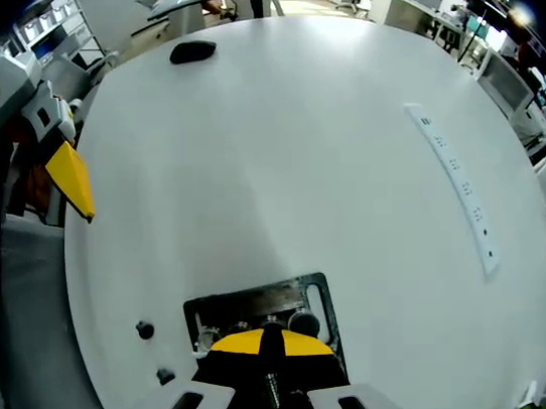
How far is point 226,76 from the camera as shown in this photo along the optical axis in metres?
0.31

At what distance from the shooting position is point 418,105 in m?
0.29

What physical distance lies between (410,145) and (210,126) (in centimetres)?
27.6

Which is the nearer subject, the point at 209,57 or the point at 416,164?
the point at 416,164

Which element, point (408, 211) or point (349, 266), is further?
point (408, 211)

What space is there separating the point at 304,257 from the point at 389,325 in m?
0.12

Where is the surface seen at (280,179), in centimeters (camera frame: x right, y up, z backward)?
(0.8, 2.6, -22.8)

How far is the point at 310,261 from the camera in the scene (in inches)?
7.72

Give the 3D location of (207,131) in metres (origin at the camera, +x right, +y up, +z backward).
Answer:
(-0.084, 0.096, -0.257)

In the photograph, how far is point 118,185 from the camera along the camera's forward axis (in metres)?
0.23

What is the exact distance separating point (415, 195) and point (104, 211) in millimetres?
398

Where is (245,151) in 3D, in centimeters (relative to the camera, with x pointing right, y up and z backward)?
(-3.2, 6.2, -24.3)

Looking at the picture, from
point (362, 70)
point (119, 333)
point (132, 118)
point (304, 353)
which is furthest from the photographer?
point (362, 70)

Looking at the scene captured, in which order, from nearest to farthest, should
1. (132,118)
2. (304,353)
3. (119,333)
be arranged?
(304,353)
(119,333)
(132,118)

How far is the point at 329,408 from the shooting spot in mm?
39

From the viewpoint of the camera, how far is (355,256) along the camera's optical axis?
197 mm

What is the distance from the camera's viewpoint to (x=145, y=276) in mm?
189

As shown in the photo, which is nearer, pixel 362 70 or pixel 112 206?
pixel 112 206

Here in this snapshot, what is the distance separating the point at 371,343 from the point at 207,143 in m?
0.29

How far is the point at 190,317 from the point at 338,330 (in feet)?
0.46

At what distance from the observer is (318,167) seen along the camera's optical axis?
234mm

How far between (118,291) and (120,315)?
0.093ft

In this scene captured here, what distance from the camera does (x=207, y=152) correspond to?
24.4 cm
